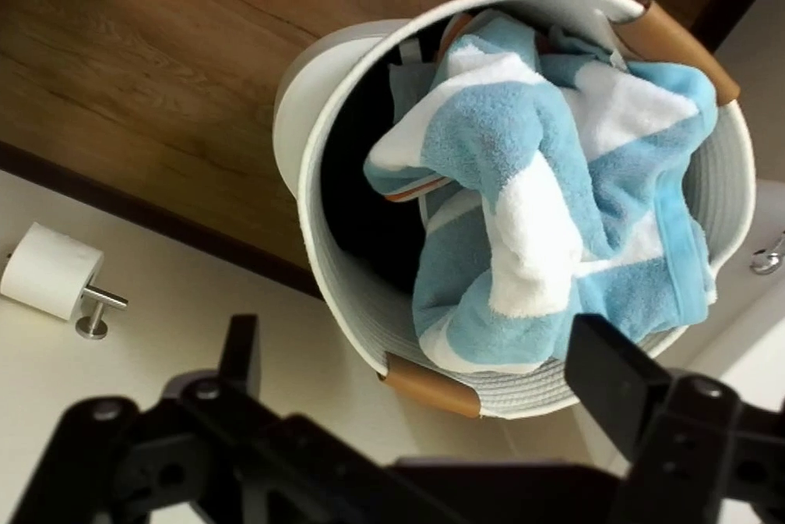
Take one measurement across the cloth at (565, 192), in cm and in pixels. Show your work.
Real span ≈ 29.0 cm
Edge pixels: (375, 190), (681, 194)
Apparent span = √((681 - 375)² + (194 - 190)²) = 306 px
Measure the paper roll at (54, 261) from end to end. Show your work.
Real span ≈ 11.6 cm
Edge pixels: (34, 307), (66, 236)
Apparent span = √((66 - 34)² + (307 - 236)²) = 78 px
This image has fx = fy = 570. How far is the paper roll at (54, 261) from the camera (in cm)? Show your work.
Depth = focal length · real span / apparent span = 570 · 11.6 / 78 = 84.8 cm
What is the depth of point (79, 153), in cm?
127.9
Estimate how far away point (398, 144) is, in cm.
47.4
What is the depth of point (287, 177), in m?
0.860
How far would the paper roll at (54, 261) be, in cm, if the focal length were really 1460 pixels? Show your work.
Depth = focal length · real span / apparent span = 1460 · 11.6 / 78 = 217.1 cm
